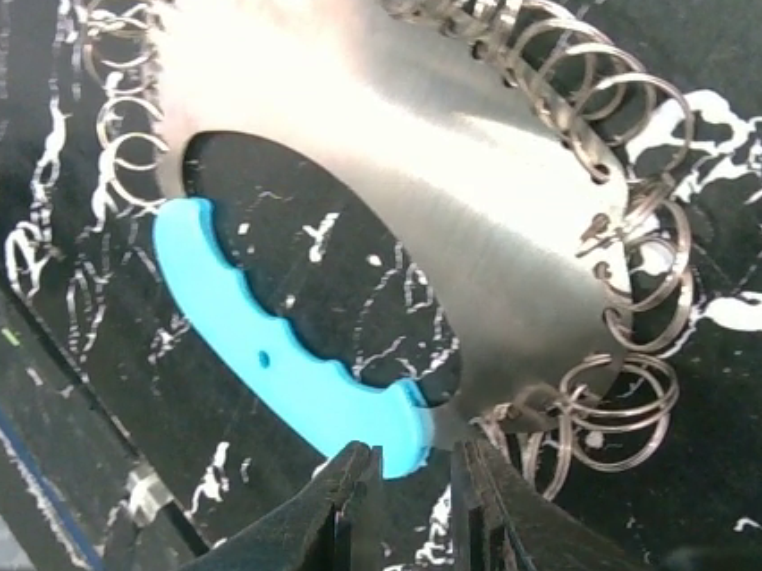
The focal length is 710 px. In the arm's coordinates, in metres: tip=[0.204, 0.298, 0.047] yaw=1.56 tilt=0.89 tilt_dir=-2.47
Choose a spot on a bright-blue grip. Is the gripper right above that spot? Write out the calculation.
Bright-blue grip: at (330, 409)
Going straight down, the gripper lands at: (476, 406)
Offset right in the image ≈ -0.047 m
Offset up in the image ≈ -0.009 m
Image right, in the arm's axes = (cos(yaw), sin(yaw)) = (cos(1.56), sin(1.56)) = (0.011, 1.000)
Image up, in the arm's axes = (-sin(yaw), cos(yaw)) = (-1.000, 0.011)
Move = offset right × image right + offset up × image up = -0.047 × (0.011, 1.000) + (-0.009) × (-1.000, 0.011) = (0.008, -0.047) m
Target = tip + move = (0.204, 0.298) + (0.008, -0.047) = (0.212, 0.251) m
Distance to move = √(0.008² + (-0.047)²) = 0.048 m
Lined up (within 0.02 m)? 0.048 ≥ 0.02, so no
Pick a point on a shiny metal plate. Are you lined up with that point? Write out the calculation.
Shiny metal plate: at (270, 52)
Going straight down, the gripper lands at: (476, 406)
Offset right in the image ≈ -0.064 m
Offset up in the image ≈ 0.088 m
Image right, in the arm's axes = (cos(yaw), sin(yaw)) = (cos(1.56), sin(1.56)) = (0.011, 1.000)
Image up, in the arm's axes = (-sin(yaw), cos(yaw)) = (-1.000, 0.011)
Move = offset right × image right + offset up × image up = -0.064 × (0.011, 1.000) + 0.088 × (-1.000, 0.011) = (-0.089, -0.063) m
Target = tip + move = (0.204, 0.298) + (-0.089, -0.063) = (0.115, 0.235) m
Distance to move = √((-0.089)² + (-0.063)²) = 0.109 m
Lined up (within 0.02 m)? 0.109 ≥ 0.02, so no
